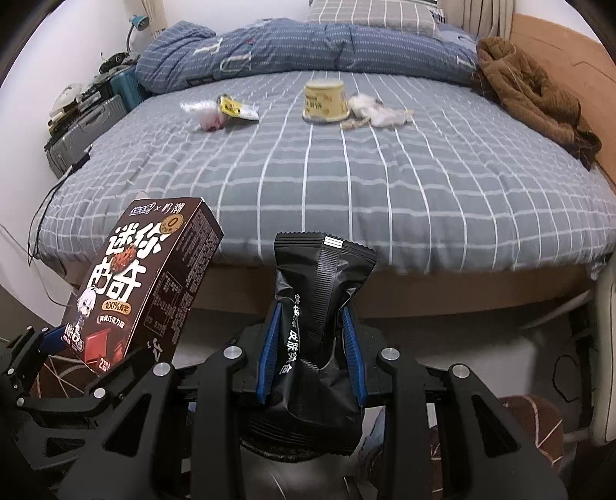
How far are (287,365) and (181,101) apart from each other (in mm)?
975

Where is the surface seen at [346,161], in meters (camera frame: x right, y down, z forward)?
(0.039, -0.108, 0.272)

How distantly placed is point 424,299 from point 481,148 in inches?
11.63

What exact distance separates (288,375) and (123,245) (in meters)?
0.16

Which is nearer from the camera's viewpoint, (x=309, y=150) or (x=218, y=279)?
(x=309, y=150)

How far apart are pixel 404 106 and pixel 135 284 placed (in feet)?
1.83

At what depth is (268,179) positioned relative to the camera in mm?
258

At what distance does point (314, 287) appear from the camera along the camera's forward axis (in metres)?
0.11

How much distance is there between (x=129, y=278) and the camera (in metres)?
0.12

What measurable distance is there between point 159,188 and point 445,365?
805mm

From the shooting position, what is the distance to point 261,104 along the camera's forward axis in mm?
467

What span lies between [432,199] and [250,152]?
9.82 inches

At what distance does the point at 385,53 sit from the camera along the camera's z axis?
633 mm

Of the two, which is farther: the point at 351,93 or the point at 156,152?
the point at 351,93

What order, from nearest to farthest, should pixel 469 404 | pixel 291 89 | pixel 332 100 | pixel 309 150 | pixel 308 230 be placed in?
pixel 469 404, pixel 308 230, pixel 309 150, pixel 332 100, pixel 291 89

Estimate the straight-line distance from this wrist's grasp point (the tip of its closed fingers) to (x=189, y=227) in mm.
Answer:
105

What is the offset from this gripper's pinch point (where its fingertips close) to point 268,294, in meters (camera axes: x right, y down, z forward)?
(-0.074, 0.034, 0.244)

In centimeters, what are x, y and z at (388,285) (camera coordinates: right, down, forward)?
(10.8, 5.0, 32.9)

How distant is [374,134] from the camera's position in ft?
1.06

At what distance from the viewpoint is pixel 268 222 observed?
24.7cm

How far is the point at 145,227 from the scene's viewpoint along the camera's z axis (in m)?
0.15

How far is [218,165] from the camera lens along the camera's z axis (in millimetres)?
296

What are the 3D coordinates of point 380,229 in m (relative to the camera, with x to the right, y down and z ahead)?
(0.070, -0.022, 0.242)

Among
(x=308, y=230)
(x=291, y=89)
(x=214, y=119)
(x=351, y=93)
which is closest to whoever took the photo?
(x=308, y=230)

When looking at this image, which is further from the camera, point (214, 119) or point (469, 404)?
point (214, 119)

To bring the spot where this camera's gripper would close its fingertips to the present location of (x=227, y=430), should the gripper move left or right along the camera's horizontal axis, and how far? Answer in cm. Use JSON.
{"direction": "left", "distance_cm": 2.2}

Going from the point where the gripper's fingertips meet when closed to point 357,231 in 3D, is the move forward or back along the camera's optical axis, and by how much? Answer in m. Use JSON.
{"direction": "forward", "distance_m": 0.115}
